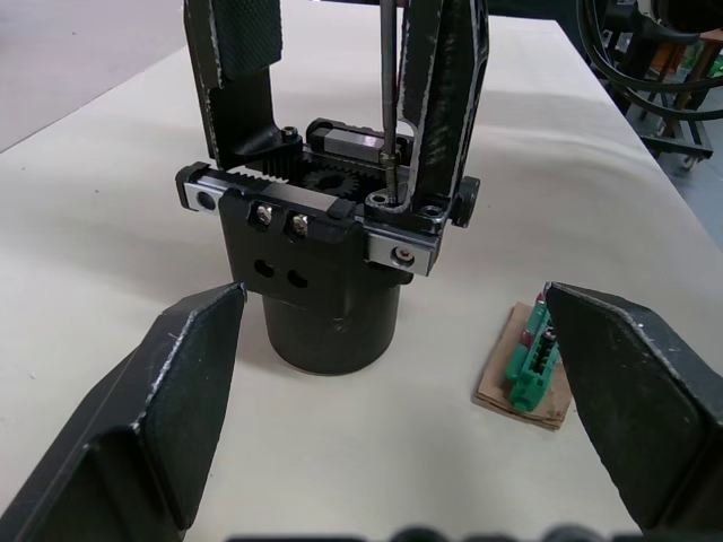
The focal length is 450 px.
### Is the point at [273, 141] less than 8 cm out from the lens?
No.

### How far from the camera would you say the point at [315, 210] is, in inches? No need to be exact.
4

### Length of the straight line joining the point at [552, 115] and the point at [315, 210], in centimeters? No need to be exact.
29

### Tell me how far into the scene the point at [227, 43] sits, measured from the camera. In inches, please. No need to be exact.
4

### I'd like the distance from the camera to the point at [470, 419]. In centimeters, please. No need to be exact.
14

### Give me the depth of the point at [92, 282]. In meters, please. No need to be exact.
0.18

